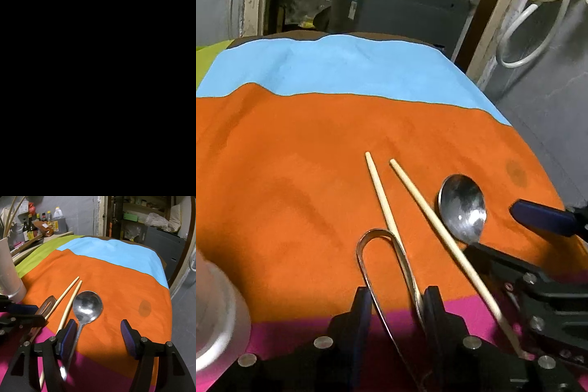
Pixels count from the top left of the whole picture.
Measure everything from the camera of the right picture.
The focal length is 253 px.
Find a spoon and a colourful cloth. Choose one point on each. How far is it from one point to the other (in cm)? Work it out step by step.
Spoon: pixel (462, 209), depth ≈ 15.7 cm
Colourful cloth: pixel (278, 174), depth ≈ 14.5 cm
Difference in the image plane ≈ 11.9 cm
Depth difference = 15.7 − 14.5 = 1.2 cm
Distance = √(difference in the image plane² + depth difference²) = √(11.9² + 1.2²) = 12.0 cm
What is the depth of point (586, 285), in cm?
9.9
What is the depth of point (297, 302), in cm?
11.3
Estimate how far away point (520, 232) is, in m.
0.175
